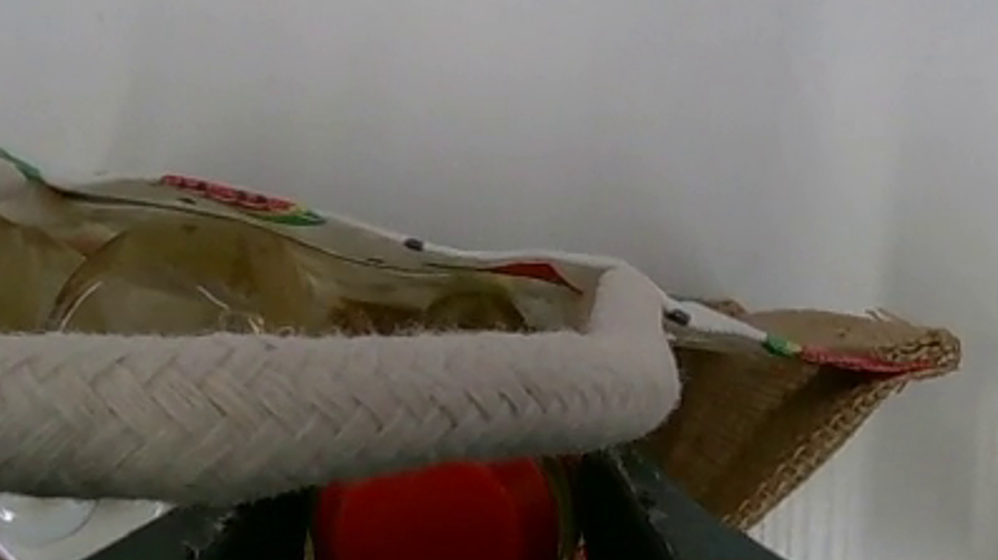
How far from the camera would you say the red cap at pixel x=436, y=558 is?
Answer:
11.1 cm
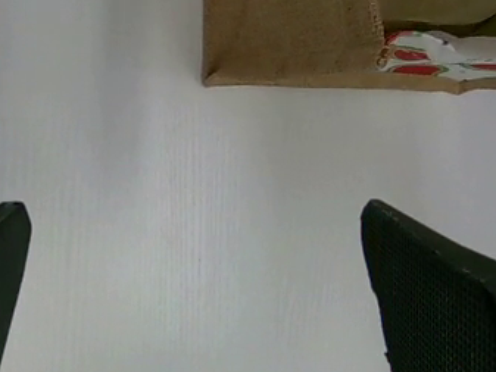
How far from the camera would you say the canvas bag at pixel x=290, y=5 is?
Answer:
27.9 cm
